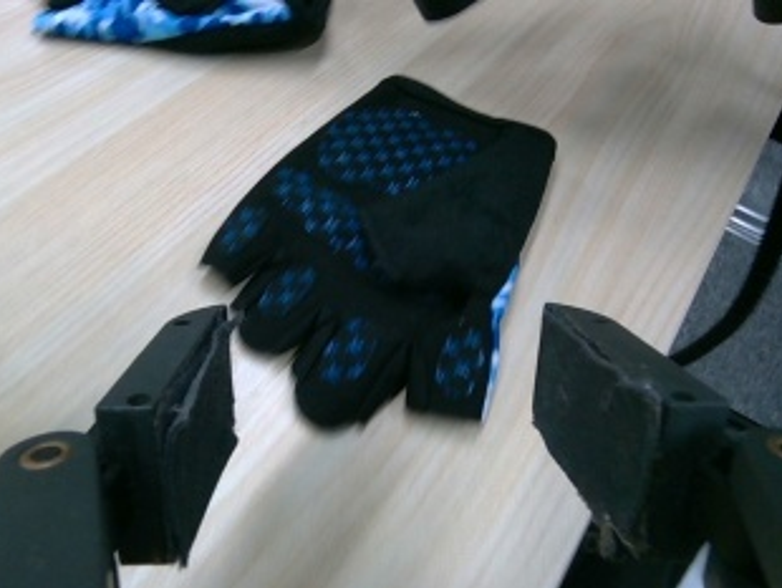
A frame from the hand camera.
Measured across, the glove near column 372, row 235 comes to 84 mm.
